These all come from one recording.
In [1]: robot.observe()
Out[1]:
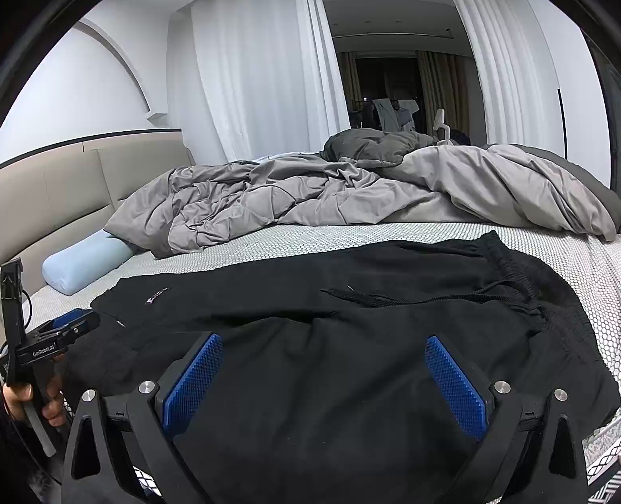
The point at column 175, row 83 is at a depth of 172.7 cm.
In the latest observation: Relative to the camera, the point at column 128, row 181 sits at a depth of 141.5 cm.
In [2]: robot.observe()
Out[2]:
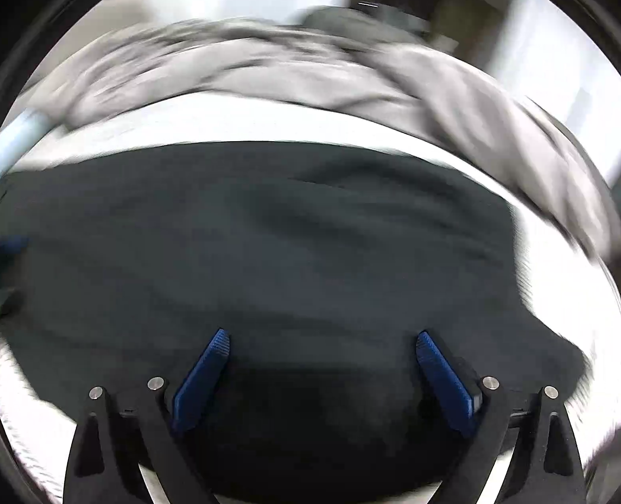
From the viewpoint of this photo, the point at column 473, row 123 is 34.5 cm away.
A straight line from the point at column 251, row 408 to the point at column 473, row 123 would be 53.0 cm long.
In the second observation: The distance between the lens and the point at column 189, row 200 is 18.8 cm.
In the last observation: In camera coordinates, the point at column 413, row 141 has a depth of 41.9 cm.
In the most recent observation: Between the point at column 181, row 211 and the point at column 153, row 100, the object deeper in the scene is the point at column 153, row 100.
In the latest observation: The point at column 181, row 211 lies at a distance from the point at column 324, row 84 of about 44.0 cm.
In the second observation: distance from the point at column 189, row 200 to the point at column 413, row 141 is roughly 42.0 cm
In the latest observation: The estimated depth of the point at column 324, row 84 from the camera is 44.0 cm.
